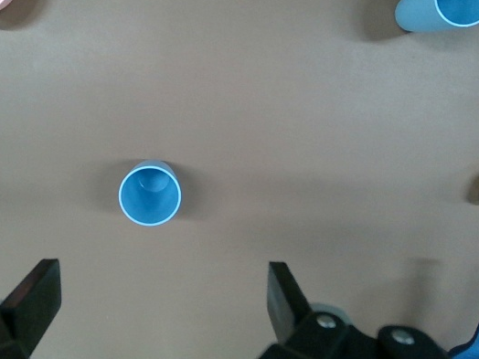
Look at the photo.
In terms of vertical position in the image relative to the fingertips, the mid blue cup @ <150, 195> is further up.
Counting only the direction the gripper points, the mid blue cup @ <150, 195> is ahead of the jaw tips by 0.37 m.
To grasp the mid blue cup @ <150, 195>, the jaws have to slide left.
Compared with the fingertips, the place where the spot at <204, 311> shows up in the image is lower.
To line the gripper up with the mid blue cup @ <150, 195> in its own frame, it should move 0.05 m left and 0.06 m down.
